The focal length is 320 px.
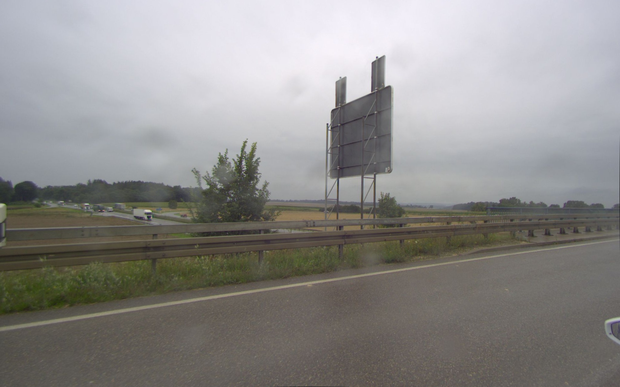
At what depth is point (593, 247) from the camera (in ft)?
31.8

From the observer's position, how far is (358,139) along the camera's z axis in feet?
30.2

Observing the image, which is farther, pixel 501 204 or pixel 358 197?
pixel 501 204

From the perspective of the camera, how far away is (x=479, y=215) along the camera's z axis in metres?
10.4

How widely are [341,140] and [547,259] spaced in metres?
6.59

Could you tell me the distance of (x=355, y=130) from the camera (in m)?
10.2

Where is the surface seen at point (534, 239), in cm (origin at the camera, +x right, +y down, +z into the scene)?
(742, 140, 1059)

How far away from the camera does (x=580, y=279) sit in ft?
19.6

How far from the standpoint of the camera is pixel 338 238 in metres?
7.11

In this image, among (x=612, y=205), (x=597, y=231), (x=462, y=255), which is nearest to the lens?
(x=462, y=255)

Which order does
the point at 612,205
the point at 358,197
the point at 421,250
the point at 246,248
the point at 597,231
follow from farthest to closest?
the point at 612,205 > the point at 597,231 > the point at 358,197 > the point at 421,250 > the point at 246,248

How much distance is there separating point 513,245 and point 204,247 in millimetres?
9191

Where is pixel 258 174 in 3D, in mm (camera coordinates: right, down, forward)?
(-2467, -957, 14603)

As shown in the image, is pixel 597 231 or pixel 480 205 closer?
pixel 480 205

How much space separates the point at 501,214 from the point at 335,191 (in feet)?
19.3

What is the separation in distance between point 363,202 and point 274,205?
21.7 feet

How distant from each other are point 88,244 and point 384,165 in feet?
23.3

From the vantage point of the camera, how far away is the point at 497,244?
9490 millimetres

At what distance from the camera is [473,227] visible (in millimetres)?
9581

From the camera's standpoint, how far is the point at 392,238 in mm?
8773

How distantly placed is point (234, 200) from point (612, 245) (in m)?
14.0

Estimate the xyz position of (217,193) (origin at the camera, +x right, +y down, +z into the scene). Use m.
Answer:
(-4.18, -0.09, 13.98)

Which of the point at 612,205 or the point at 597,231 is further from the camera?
the point at 612,205
